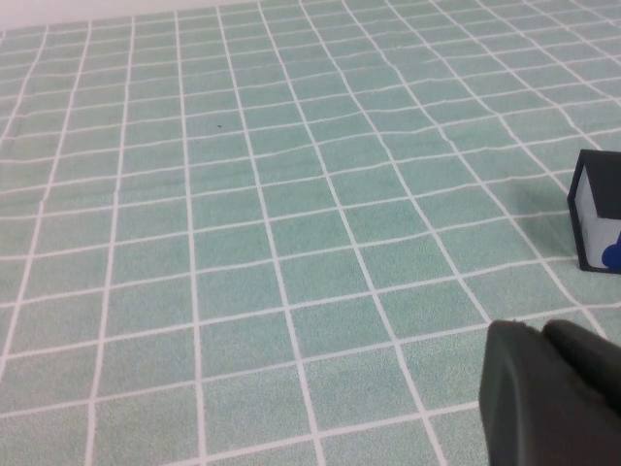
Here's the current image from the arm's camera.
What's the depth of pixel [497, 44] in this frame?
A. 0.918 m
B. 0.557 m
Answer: B. 0.557 m
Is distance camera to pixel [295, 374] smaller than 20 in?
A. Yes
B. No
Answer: A. Yes
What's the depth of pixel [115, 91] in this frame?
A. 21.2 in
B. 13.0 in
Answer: A. 21.2 in
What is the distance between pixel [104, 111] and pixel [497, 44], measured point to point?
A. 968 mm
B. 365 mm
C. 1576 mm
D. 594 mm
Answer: B. 365 mm
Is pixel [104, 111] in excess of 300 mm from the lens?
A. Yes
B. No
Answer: A. Yes
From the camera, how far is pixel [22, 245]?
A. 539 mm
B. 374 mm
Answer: B. 374 mm
